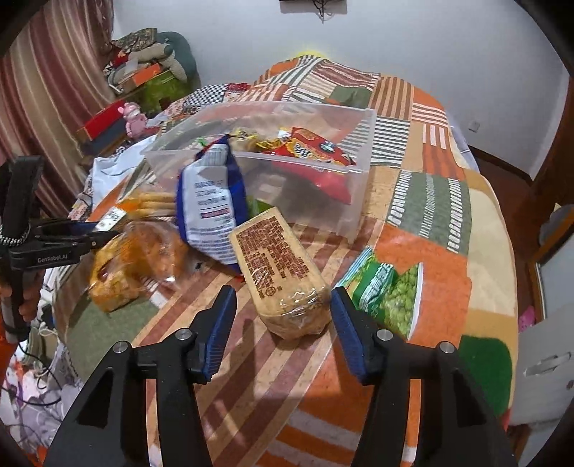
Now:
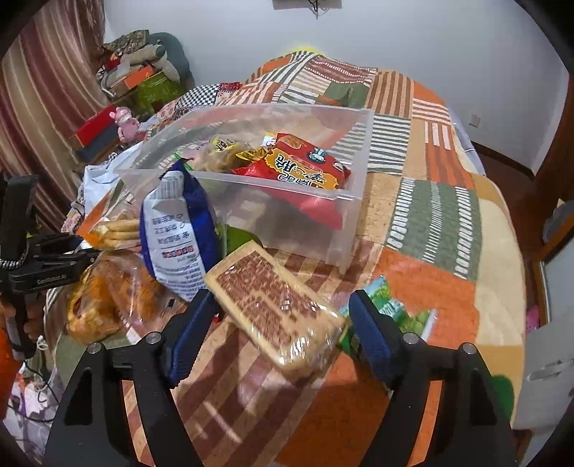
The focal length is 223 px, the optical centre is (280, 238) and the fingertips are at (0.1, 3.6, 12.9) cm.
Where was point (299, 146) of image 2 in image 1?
[312, 138]
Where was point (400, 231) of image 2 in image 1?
[399, 211]
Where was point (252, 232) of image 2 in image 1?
[273, 205]
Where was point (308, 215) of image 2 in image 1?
[322, 190]
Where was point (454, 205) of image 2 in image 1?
[446, 192]
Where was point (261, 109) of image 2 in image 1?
[273, 107]
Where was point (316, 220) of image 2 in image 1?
[329, 195]
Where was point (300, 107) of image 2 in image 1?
[309, 107]
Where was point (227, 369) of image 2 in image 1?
[247, 330]
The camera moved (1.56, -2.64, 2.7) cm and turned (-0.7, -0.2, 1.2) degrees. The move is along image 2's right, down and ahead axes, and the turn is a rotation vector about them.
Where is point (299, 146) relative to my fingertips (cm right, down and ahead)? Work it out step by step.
Match in image 1: (312, 138)
Lens distortion: too large to triangulate
Depth by eye ≈ 20.2 cm
Right of the camera ≈ 1.8 cm
Down from the camera ≈ -8.9 cm
From the fingertips = (right, down, depth) - fingertips = (1.8, -8.9, 20.2) - (0.1, 3.6, 12.9) = (1.7, -12.5, 7.3) cm
Between the fingers? no
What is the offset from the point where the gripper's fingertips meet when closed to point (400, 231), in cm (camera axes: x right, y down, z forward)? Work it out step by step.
Match in image 1: (399, 211)
Lens distortion: too large to triangulate
Depth by eye ≈ 17.2 cm
Right of the camera ≈ 10.3 cm
Down from the camera ≈ -0.6 cm
From the fingertips = (right, down, depth) - fingertips = (10.3, -0.6, 17.2) - (0.1, 3.6, 12.9) = (10.2, -4.2, 4.3) cm
Between the fingers? no
